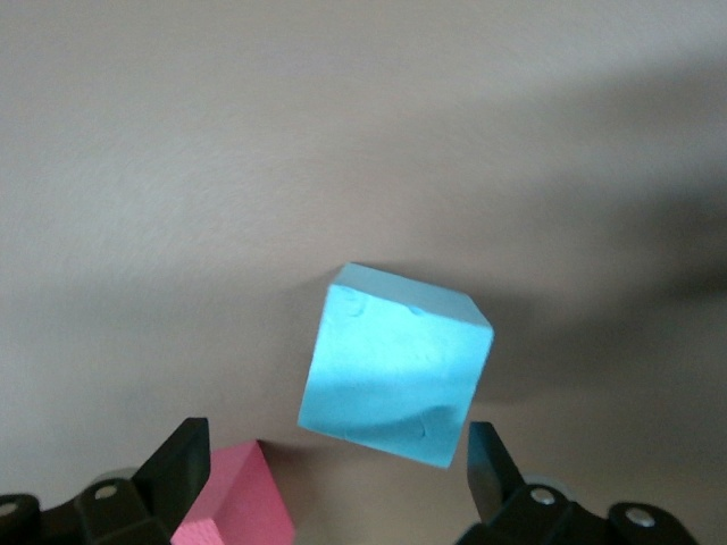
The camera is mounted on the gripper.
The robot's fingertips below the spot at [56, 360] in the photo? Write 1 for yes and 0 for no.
1.
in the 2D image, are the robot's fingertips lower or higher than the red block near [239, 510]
The robot's fingertips are higher in the 2D image.
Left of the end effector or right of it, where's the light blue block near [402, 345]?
Right, I think.
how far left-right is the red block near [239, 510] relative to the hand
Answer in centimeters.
Should be 4.8 cm left.
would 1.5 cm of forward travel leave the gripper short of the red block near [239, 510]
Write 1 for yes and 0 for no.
1
